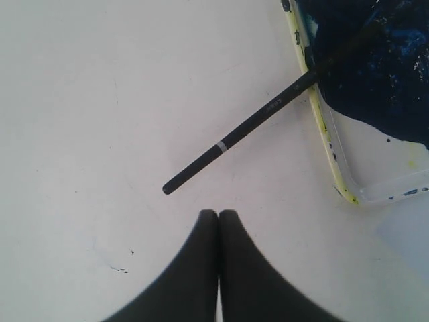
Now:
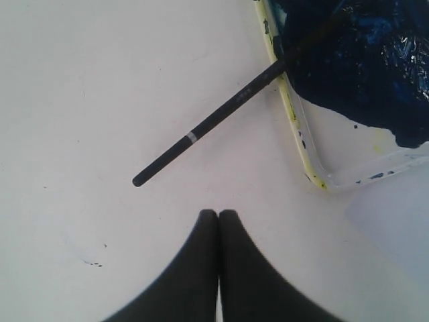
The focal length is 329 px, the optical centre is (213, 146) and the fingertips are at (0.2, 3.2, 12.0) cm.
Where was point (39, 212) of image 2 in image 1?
[68, 216]
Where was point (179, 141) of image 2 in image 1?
[209, 150]
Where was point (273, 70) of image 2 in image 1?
[305, 81]
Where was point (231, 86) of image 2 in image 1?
[260, 96]
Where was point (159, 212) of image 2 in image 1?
[187, 222]
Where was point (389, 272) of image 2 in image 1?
[421, 293]
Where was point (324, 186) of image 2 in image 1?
[355, 200]
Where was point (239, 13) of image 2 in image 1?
[270, 24]
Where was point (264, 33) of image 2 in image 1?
[295, 44]
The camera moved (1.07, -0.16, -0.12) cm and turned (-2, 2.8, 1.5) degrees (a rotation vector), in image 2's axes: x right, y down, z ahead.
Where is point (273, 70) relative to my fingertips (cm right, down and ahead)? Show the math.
Same point in image 1: (305, 81)
Lens distortion: small, but the parallax is too slight for a reliable depth
Depth by eye ≈ 28.4 cm
Right of the camera = (x - centre x) × depth / focal length = (273 - 213) × 28.4 / 329 = 5.2 cm
Down from the camera = (y - centre y) × depth / focal length = (70 - 146) × 28.4 / 329 = -6.6 cm
From the fingertips = (right, down, depth) - fingertips = (5.2, -6.6, 28.4) - (0.2, 3.2, 12.0) = (5.0, -9.8, 16.4) cm
Between the fingers? no
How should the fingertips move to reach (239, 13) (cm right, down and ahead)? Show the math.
Same point in image 1: (270, 24)
Lens distortion: small
With the camera's turn undone = (270, 24) rotated by (2, -2.8, -1.5) degrees = (251, 10)
Parallax in x = 251 - 239 = 12 px
Pixels from centre = 251 - 213 = 38 px
Depth = (focal length × move right - pixels from centre × move ahead) / parallax = (329 × 1.07 - 38 × (-0.12)) / 12 = (352.03 - (-4.56)) / 12 = 356.59 / 12 = 29.7 cm
Right of the camera ≈ 2.3 cm
Down from the camera ≈ -11.9 cm
From the fingertips = (right, down, depth) - fingertips = (2.3, -11.9, 29.7) - (0.2, 3.2, 12.0) = (2.1, -15.1, 17.7) cm
Between the fingers? no
